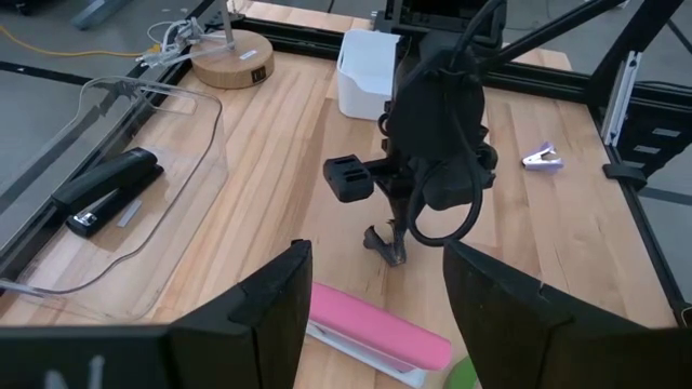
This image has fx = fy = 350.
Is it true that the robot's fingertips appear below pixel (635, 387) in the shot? nope
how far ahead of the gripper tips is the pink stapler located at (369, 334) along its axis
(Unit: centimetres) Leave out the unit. 14.1
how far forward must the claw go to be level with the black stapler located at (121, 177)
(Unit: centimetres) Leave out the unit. 29.7
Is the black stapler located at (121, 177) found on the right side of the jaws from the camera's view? nope
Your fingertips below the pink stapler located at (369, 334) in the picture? nope
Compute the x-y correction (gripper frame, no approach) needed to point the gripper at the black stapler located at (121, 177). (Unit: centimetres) left 28.0 and down 6.2
